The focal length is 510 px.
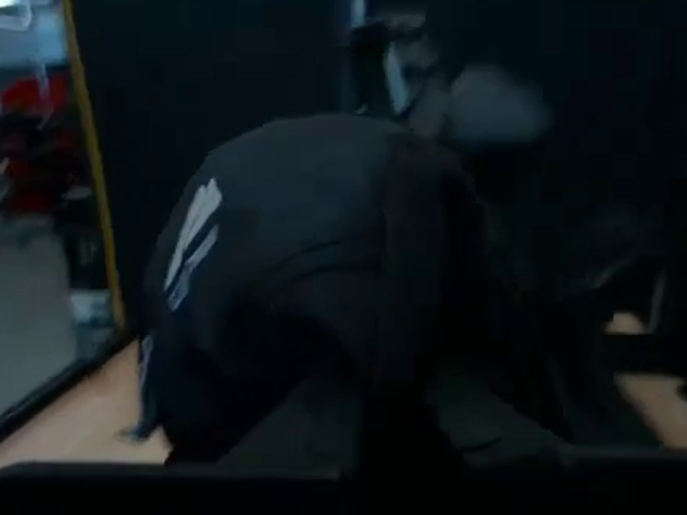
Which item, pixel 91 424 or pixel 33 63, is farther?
pixel 33 63

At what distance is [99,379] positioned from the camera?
2.086 ft

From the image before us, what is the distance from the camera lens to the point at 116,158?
147.0 cm

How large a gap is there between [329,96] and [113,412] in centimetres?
92.6

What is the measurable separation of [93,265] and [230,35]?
6.863ft

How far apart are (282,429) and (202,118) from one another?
141.8 cm

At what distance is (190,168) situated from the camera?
1.421 metres

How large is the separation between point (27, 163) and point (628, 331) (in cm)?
363.8

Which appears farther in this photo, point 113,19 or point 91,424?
point 113,19

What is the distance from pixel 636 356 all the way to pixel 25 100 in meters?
3.852

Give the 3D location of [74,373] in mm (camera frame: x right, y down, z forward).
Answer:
(-345, 149, 627)

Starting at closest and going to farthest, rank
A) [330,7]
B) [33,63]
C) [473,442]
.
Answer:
[473,442] < [330,7] < [33,63]

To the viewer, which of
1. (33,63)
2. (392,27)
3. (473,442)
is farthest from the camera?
(33,63)

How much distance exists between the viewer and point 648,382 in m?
0.609

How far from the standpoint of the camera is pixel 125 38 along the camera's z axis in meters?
1.367

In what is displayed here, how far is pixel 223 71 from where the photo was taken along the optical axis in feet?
4.322

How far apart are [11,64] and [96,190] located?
101.67 inches

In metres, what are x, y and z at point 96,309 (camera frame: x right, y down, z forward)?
(-1.482, 0.309, 2.946)

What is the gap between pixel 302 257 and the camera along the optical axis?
8.9 centimetres

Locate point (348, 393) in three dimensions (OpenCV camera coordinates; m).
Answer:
(0.001, 0.020, 0.074)

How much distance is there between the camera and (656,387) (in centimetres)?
59.8

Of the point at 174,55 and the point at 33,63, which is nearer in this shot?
the point at 174,55

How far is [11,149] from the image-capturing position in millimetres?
3264
